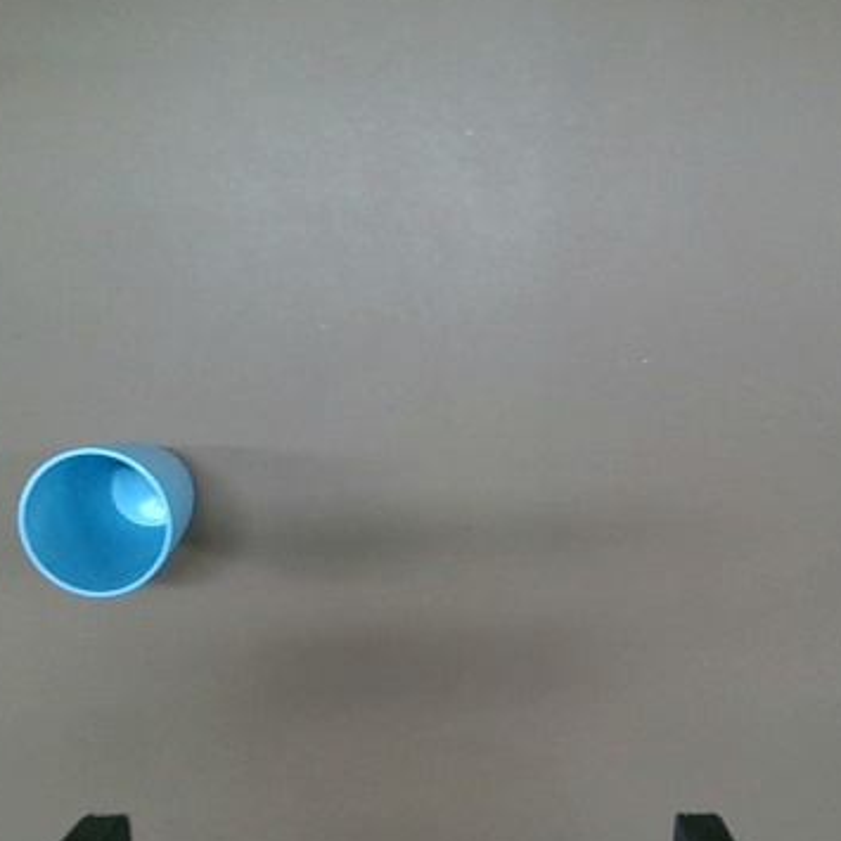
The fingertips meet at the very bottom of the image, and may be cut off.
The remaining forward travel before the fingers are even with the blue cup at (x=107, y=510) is 15.6 inches.
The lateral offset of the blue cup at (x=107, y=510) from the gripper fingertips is 8.2 inches left.
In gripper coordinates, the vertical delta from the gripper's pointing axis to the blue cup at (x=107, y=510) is 0.5 inches up.
